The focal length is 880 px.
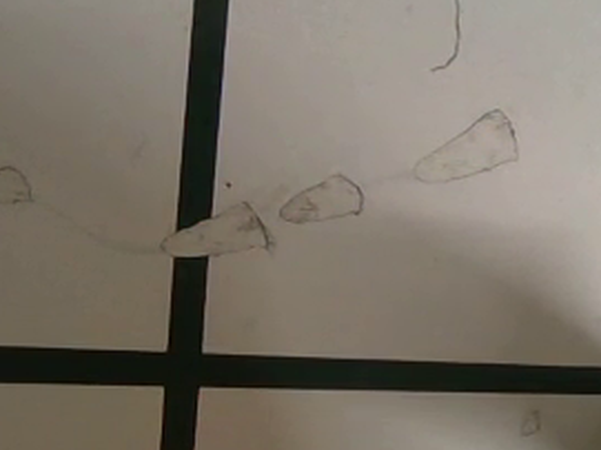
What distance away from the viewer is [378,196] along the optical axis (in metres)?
0.109

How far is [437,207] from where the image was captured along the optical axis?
0.366 ft

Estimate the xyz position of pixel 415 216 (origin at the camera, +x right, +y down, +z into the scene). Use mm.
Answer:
(15, -1, 110)

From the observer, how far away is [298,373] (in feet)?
0.348

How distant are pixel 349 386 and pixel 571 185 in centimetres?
4.1

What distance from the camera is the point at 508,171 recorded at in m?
0.114

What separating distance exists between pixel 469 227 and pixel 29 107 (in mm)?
54

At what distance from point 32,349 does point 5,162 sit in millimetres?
20

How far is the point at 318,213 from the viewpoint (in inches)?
4.19

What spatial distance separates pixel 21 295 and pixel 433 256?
0.160 ft

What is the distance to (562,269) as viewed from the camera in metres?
0.117

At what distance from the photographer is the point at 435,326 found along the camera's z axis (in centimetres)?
11.1

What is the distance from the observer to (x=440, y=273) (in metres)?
0.112

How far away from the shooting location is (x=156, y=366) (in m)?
0.101

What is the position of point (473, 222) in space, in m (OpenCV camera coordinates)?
(0.023, 0.000, 0.113)

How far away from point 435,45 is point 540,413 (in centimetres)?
5.1

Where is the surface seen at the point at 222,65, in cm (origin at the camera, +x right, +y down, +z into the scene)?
(-0.8, -1.8, 10.3)

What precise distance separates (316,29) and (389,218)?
2.4 cm
